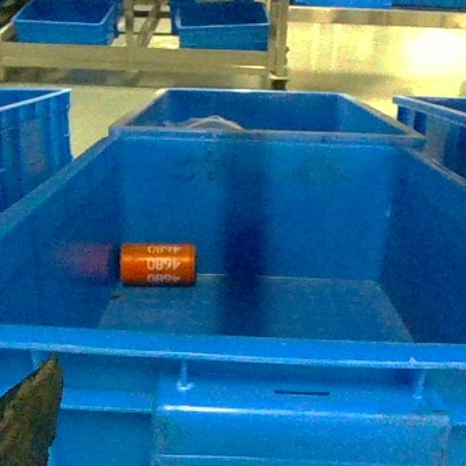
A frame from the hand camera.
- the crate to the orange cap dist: 40.8 cm
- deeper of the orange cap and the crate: the orange cap
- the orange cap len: 8.0 cm
